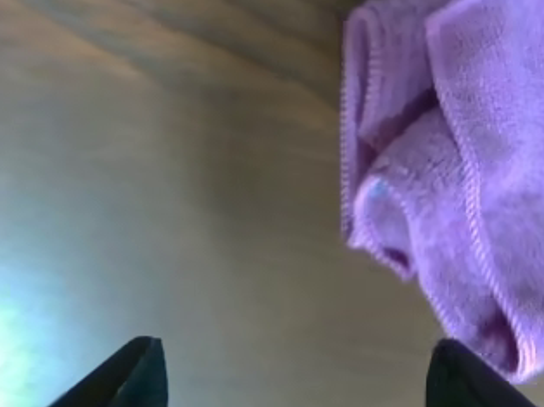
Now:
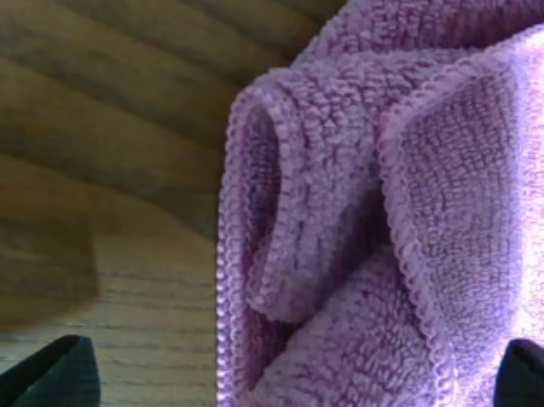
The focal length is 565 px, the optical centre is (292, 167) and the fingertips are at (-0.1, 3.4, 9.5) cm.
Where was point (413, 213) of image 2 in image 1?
[446, 74]
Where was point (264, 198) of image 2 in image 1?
[362, 65]
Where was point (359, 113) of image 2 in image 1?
[412, 19]
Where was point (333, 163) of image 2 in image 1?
[398, 44]
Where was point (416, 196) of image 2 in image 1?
[447, 65]
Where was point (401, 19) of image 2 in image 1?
out of view
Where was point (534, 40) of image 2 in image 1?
out of view
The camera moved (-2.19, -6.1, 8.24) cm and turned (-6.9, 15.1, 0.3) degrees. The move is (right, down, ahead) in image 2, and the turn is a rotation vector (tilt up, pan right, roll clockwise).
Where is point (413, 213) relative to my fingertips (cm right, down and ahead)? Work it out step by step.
Match in image 1: (446, 74)
Lens distortion: small
Corrected for the turn = (446, 74) rotated by (6.9, -15.1, -0.3) degrees = (295, 6)
Shift in y = 6 - 213 = -207 px
Pixels from centre = 6 - 167 = -161 px
Depth = (focal length * move down - pixels from centre * move ahead) / shift = (565 * (-6.1) - (-161) * 8.24) / (-207) = (-3446.5 - (-1326.64)) / (-207) = -2119.86 / (-207) = 10.2 cm
Right of the camera = (x - centre x) * depth / focal length = (413 - 292) * 10.2 / 565 = 2.2 cm
Down from the camera = (y - centre y) * depth / focal length = (213 - 167) * 10.2 / 565 = 0.8 cm
Offset = (right, down, depth) - fingertips = (2.2, 0.8, 10.2) - (-0.1, 3.4, 9.5) = (2.3, -2.6, 0.7) cm
Between the fingers? no
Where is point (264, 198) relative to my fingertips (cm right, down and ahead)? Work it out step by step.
Match in image 1: (362, 65)
Lens distortion: small
Corrected for the turn = (362, 65) rotated by (6.9, -15.1, -0.3) degrees = (211, -8)
Shift in y = -8 - 198 = -206 px
Pixels from centre = -8 - 167 = -175 px
Depth = (focal length * move down - pixels from centre * move ahead) / shift = (565 * (-6.1) - (-175) * 8.24) / (-206) = (-3446.5 - (-1442)) / (-206) = -2004.5 / (-206) = 9.7 cm
Right of the camera = (x - centre x) * depth / focal length = (264 - 292) * 9.7 / 565 = -0.5 cm
Down from the camera = (y - centre y) * depth / focal length = (198 - 167) * 9.7 / 565 = 0.5 cm
Offset = (right, down, depth) - fingertips = (-0.5, 0.5, 9.7) - (-0.1, 3.4, 9.5) = (-0.4, -2.9, 0.2) cm
Between the fingers? no
